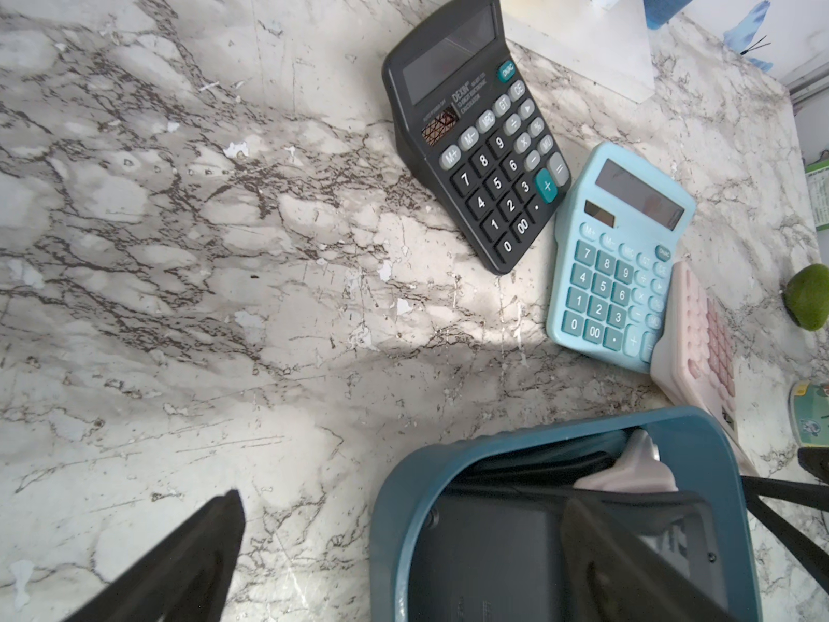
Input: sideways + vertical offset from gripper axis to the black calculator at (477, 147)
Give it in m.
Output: It's 0.051 m right and 0.077 m up in the gripper's frame.
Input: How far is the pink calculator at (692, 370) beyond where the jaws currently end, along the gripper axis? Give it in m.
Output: 0.153 m or so.
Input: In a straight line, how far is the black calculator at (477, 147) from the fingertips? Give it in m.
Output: Something like 0.213 m.
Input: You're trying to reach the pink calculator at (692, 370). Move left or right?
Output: Right, as far as I can tell.
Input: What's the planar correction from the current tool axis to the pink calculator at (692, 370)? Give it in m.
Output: To line the gripper up with the pink calculator at (692, 370) in its own frame, it should move 0.217 m right and 0.063 m down.
